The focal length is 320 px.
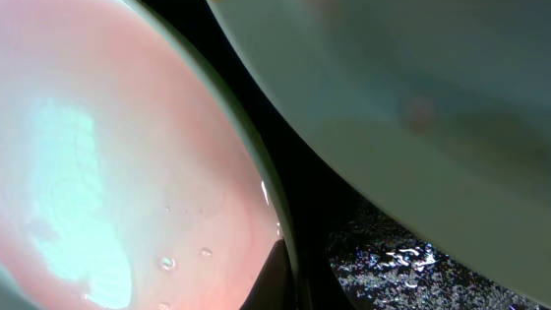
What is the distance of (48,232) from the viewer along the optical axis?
0.14 meters

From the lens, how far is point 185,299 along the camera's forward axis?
4.97 inches

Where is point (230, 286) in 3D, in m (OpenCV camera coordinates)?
(-0.016, 0.048, 0.117)

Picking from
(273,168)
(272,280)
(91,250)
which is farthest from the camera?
(91,250)

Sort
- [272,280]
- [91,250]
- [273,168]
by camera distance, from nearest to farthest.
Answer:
[272,280], [273,168], [91,250]

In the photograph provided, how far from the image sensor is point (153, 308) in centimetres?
13.3

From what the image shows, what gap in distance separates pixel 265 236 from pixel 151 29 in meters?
0.07

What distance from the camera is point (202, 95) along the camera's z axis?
98 millimetres

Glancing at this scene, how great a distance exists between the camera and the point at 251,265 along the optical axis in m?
0.11

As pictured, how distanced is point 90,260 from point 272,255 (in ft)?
0.33

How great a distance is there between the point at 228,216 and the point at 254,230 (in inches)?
0.41

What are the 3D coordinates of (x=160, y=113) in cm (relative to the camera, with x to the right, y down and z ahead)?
(-3.7, -1.4, 10.5)

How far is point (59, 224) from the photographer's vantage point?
140mm

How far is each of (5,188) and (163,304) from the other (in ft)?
0.28

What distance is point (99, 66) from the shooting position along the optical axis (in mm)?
106

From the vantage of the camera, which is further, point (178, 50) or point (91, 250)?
point (91, 250)

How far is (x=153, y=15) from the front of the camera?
0.307ft

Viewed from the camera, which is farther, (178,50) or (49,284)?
(49,284)

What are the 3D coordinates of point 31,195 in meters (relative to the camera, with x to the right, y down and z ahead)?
(-0.103, 0.017, 0.139)

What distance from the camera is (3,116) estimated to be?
0.13 meters

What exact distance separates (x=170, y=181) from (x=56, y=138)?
0.05 metres

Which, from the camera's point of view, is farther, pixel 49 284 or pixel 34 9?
pixel 49 284

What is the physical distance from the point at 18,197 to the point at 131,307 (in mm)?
68
